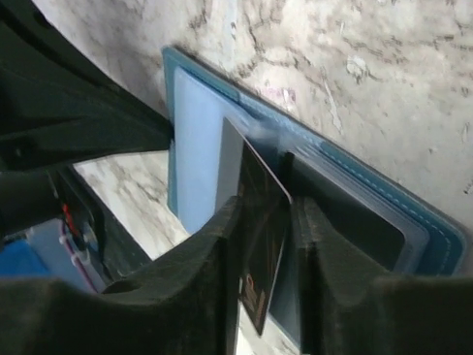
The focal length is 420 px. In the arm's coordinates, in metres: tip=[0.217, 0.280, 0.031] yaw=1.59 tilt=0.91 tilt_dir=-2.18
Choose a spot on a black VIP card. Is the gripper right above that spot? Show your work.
Black VIP card: pixel (262, 193)
Spot straight below the gripper: (288, 195)
Gap right in the picture ≈ -0.016 m
Gap up in the picture ≈ -0.005 m
Picture right, in the arm's axes = (cos(yaw), sin(yaw)) = (cos(1.59), sin(1.59)) = (-0.019, 1.000)
Picture up, in the arm's axes = (-sin(yaw), cos(yaw)) = (-1.000, -0.019)
Move = gap right · picture right + gap up · picture up = -0.016 · (-0.019, 1.000) + (-0.005) · (-1.000, -0.019) = (0.005, -0.016) m
New position = tip + move = (0.217, 0.280) + (0.005, -0.016) = (0.222, 0.264) m
Length of the move = √(0.005² + (-0.016)²) = 0.017 m
Lined up (within 0.02 m)? 0.017 < 0.02, so yes
